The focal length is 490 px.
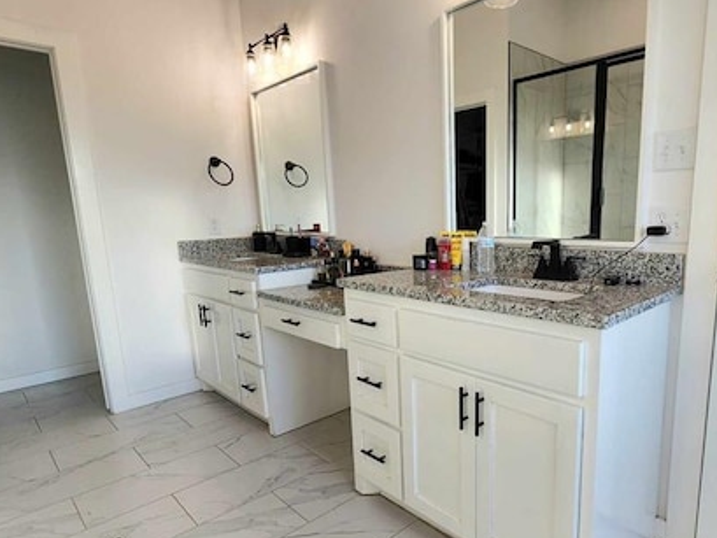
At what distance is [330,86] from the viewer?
2.83 metres

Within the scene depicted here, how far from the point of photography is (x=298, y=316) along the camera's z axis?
225 cm

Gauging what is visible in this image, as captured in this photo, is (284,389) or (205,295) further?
(205,295)

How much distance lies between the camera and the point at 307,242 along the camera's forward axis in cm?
312

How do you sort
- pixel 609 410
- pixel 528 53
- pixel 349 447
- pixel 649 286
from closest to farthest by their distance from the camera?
pixel 609 410
pixel 649 286
pixel 528 53
pixel 349 447

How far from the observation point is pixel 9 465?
8.48 ft

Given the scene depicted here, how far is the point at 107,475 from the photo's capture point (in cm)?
239

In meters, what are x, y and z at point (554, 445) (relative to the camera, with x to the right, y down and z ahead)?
(0.52, 0.47, 1.21)

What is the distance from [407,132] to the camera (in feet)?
7.85

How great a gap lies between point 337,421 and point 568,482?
5.67 feet

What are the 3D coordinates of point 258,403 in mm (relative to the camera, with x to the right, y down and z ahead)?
(-509, 723, 2669)

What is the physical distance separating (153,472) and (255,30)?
2653mm

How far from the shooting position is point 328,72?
2833 millimetres

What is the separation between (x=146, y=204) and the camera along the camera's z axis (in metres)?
3.21

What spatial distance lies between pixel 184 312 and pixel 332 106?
162cm

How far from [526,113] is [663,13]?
55 cm

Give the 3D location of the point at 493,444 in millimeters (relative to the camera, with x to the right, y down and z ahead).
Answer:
(400, 516, 1374)

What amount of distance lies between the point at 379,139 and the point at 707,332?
1738 mm

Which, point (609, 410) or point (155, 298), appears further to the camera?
point (155, 298)

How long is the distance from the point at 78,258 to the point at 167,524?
2598mm

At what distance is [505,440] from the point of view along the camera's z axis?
1.34 meters

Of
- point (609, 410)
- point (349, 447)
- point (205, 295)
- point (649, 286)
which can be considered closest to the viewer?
point (609, 410)

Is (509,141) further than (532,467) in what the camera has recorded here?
Yes
